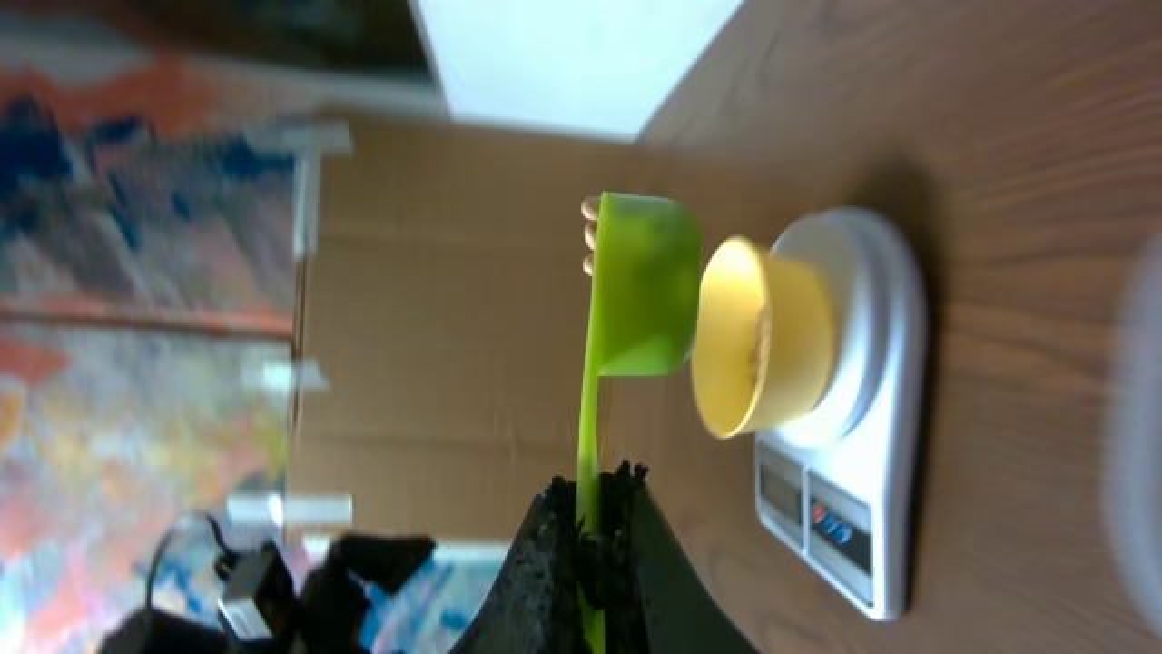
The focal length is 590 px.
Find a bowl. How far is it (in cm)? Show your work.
Pixel: (765, 344)
Edge pixels: (754, 430), (774, 257)
Span in the image = √((774 - 754)² + (430 - 257)²) = 174 px
Real span ≈ 9.6 cm
Depth = focal length × real span / span in the image = 590 × 9.6 / 174 = 32.6 cm
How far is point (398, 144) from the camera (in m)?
1.09
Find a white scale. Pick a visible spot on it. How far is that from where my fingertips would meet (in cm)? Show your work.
Where the fingertips would meet: at (574, 540), depth ≈ 9.5 cm
White scale: at (837, 456), depth ≈ 33.6 cm
Forward = object depth - fingertip depth = 33.6 - 9.5 = 24.1 cm
Right of the fingertips ≈ 15.0 cm
Down from the fingertips ≈ 4.1 cm
Total distance = √(forward² + right² + down²) = √(24.1² + 15.0² + 4.1²) = 28.7 cm
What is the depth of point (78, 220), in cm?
106.6
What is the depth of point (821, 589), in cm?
38.0
